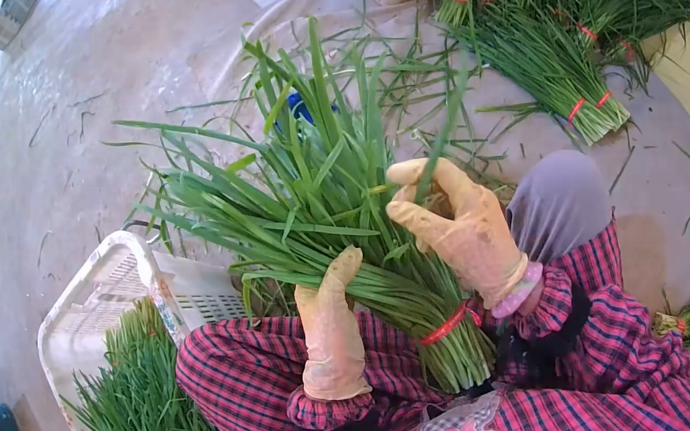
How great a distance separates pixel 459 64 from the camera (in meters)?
0.790

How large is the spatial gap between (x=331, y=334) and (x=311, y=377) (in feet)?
0.154

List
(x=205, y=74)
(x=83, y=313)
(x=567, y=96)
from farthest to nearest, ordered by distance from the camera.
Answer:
(x=205, y=74) > (x=567, y=96) > (x=83, y=313)

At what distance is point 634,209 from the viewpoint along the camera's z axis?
647 millimetres

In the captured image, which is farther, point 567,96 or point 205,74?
point 205,74

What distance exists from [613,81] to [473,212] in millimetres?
942

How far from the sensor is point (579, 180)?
289 mm

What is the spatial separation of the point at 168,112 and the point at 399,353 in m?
0.985

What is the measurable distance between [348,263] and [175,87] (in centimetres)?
99.7

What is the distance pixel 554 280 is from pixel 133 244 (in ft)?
1.815

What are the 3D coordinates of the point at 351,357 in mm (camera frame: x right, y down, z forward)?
(5, 127, 284)

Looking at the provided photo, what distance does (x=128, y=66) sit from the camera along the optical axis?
1.036m

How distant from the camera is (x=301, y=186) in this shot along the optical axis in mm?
290

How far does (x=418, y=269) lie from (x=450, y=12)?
80.3 centimetres

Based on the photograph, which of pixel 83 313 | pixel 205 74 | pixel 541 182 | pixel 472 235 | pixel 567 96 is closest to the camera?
pixel 472 235

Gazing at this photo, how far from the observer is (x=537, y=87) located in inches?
28.59

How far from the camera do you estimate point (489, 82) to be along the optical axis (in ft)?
2.520

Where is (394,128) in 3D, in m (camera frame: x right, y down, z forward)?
(0.115, -0.206, 0.772)

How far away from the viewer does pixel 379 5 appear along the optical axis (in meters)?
0.903

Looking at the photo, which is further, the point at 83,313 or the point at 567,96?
the point at 567,96

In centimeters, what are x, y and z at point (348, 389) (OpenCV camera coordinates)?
(0.2, 15.7, 27.7)

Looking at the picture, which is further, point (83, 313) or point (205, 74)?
point (205, 74)

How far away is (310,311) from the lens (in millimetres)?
291
